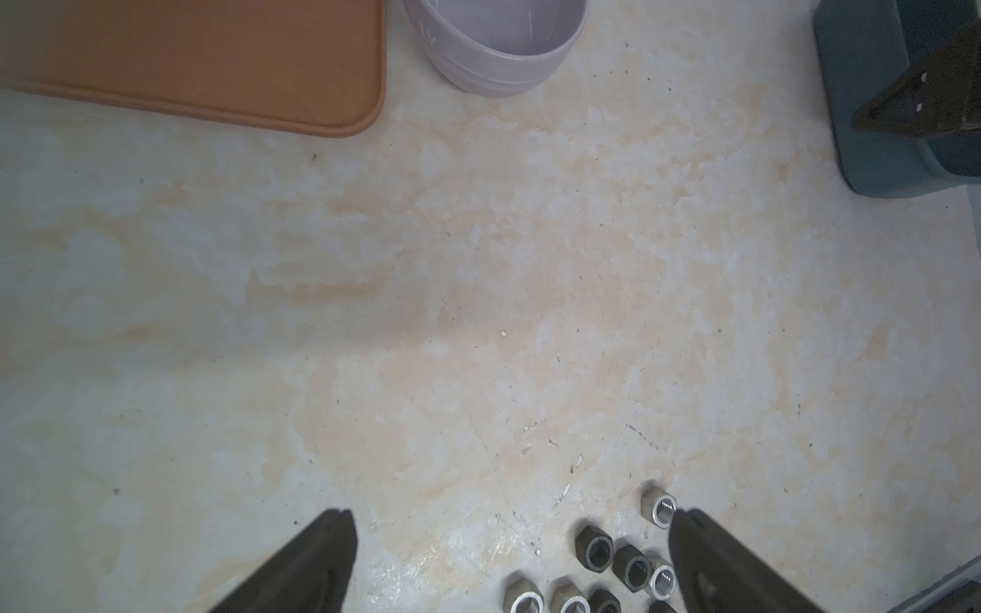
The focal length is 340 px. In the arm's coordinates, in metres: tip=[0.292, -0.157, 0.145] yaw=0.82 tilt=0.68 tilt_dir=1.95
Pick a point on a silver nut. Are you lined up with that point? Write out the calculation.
Silver nut: pixel (659, 505)
Spot straight below the gripper: (434, 436)
Offset right in the image ≈ 0.171 m
Offset up in the image ≈ -0.055 m
Image right, in the arm's axes = (cos(yaw), sin(yaw)) = (cos(0.82), sin(0.82)) = (0.682, 0.731)
Image up, in the arm's axes = (-sin(yaw), cos(yaw)) = (-0.731, 0.682)
Move = offset right * image right + offset up * image up = 0.171 * (0.682, 0.731) + (-0.055) * (-0.731, 0.682) = (0.157, 0.087) m
Goal = tip + move = (0.292, -0.157) + (0.157, 0.087) = (0.449, -0.070) m
Length of the move = sqrt(0.157^2 + 0.087^2) = 0.179 m
Lined up (within 0.02 m)? 0.179 >= 0.02, so no
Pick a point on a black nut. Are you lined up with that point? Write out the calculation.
Black nut: pixel (594, 543)
Spot straight below the gripper: (434, 436)
Offset right in the image ≈ 0.109 m
Offset up in the image ≈ -0.070 m
Image right, in the arm's axes = (cos(yaw), sin(yaw)) = (cos(0.82), sin(0.82)) = (0.682, 0.731)
Image up, in the arm's axes = (-sin(yaw), cos(yaw)) = (-0.731, 0.682)
Move = offset right * image right + offset up * image up = 0.109 * (0.682, 0.731) + (-0.070) * (-0.731, 0.682) = (0.126, 0.032) m
Goal = tip + move = (0.292, -0.157) + (0.126, 0.032) = (0.418, -0.125) m
Length of the move = sqrt(0.126^2 + 0.032^2) = 0.130 m
Lined up (within 0.02 m)? 0.130 >= 0.02, so no
